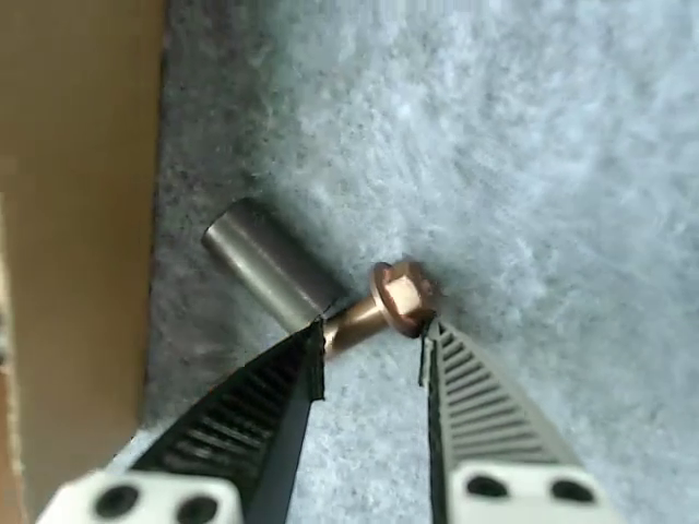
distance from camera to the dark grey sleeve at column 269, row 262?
Roughly 12.0 cm

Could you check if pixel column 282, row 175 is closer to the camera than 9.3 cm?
No

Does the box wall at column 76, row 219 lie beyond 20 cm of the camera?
No

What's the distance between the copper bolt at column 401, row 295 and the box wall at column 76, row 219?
Roughly 7.5 cm

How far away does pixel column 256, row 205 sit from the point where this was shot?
Roughly 12.7 cm

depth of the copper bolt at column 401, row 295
Roughly 11.7 cm

